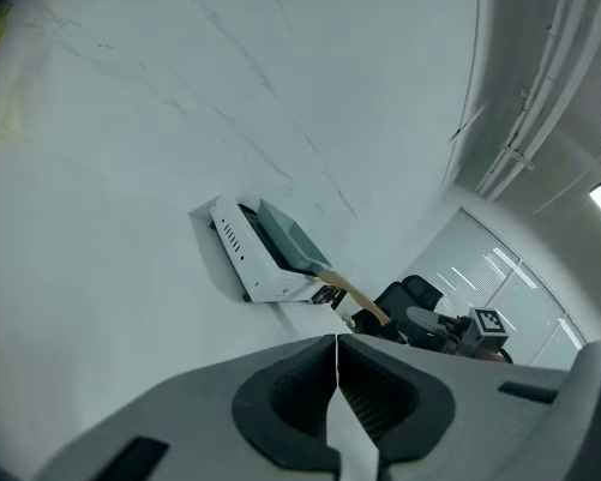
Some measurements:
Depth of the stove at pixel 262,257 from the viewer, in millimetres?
320
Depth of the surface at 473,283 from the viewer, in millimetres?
1591
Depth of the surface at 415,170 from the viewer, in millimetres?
958
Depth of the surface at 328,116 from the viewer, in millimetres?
430
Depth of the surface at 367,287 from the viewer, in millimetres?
2253
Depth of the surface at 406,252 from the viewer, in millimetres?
2110
